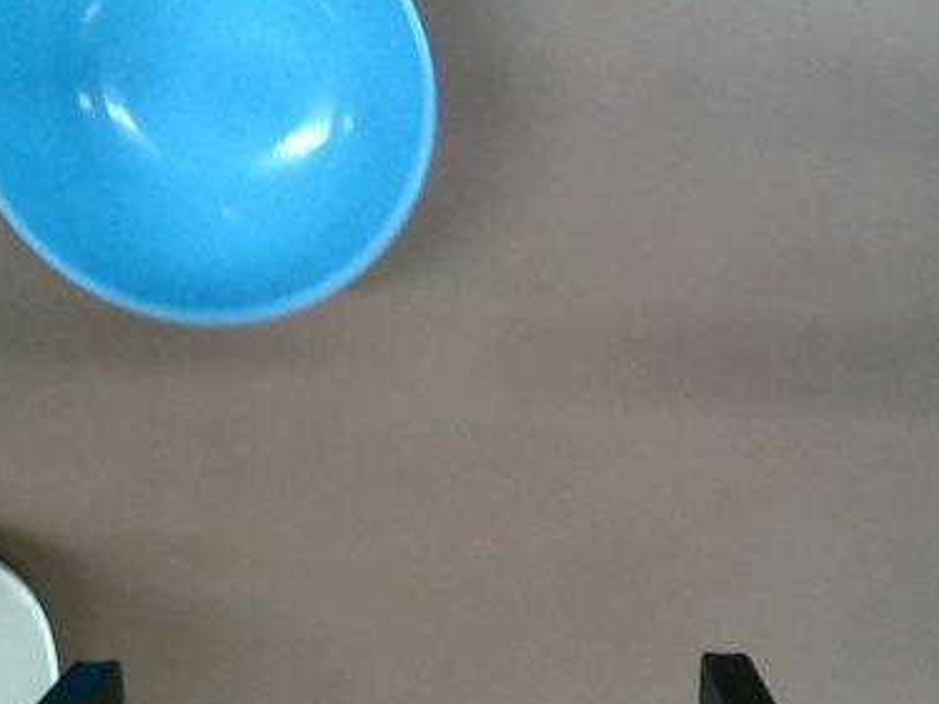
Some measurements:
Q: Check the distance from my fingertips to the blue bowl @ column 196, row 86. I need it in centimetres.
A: I'd put it at 22 centimetres.
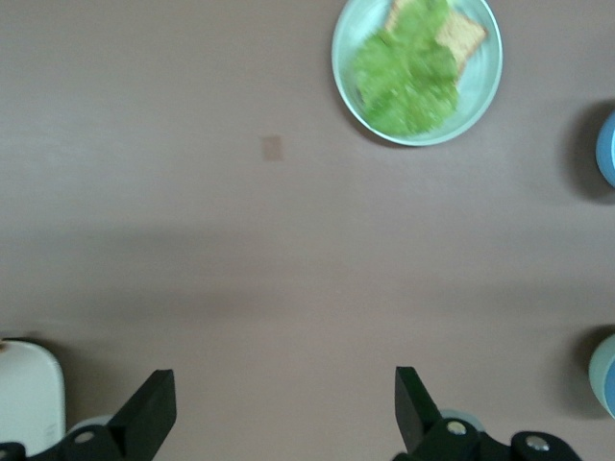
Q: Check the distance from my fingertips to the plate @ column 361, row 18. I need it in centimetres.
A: I'd put it at 42 centimetres.
